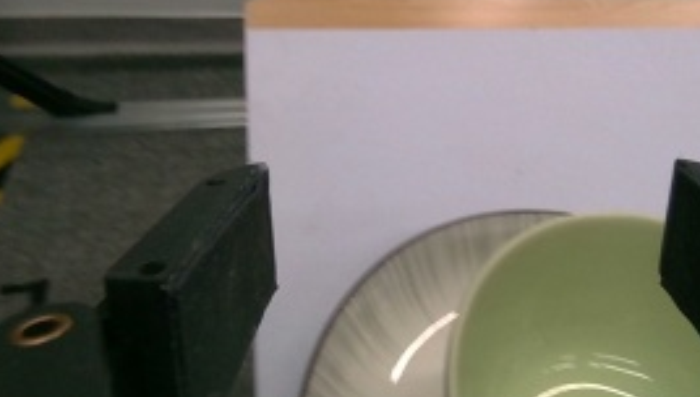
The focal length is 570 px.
Would you say the point at (199, 134) is behind the point at (393, 84), depth-wise, from the camera's view? True or false?
Answer: true
Is the point at (625, 95) in excess of 10 centimetres from the lens? True or false?
Answer: true
Work out how far the point at (484, 322) is from the camera's viewpoint.
Answer: roughly 16.9 centimetres
From the viewpoint of this shot, is the point at (411, 291) under 50 centimetres away? True or false?
Answer: true
How long would a straight line from the point at (393, 84) to the point at (625, 95) be?
Answer: roughly 15.1 centimetres
The point at (103, 186) closer than 40 centimetres to the lens? True or false?
Answer: false
the camera and the point at (37, 58) less than 50 centimetres apart? True or false?
Answer: false
What is the Euclidean distance between the point at (199, 134) and the point at (411, 291)?
Answer: roughly 102.6 centimetres
